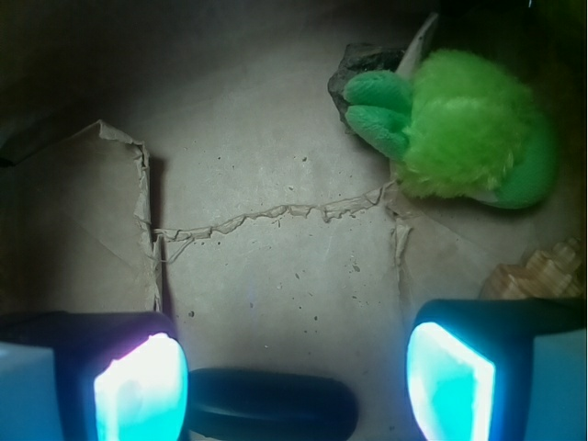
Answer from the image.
Is the lime-green toy at column 464, row 130's width bigger than 1 inch? Yes.
Could you estimate how far the lime-green toy at column 464, row 130 is from the camera? Roughly is fine. 3 inches.
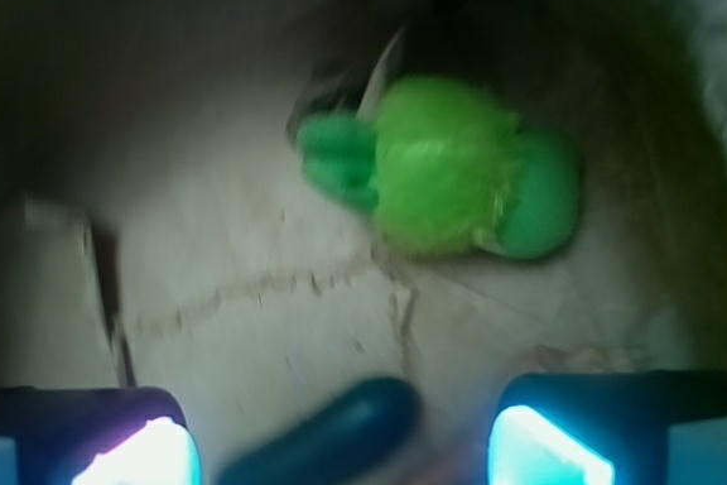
Could you estimate how far the lime-green toy at column 446, row 171 is from the camera? Roughly is fine. 4 inches.
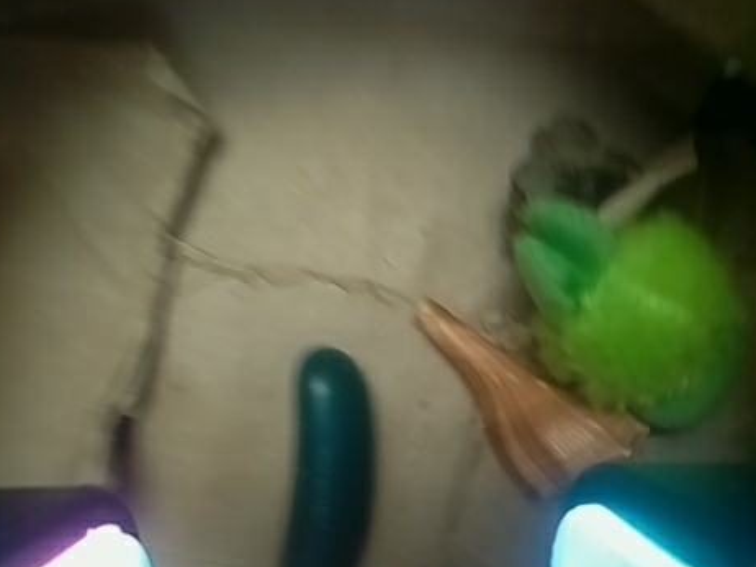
Could you estimate how far the lime-green toy at column 640, row 326 is from the camera? Roughly is fine. 5 inches.
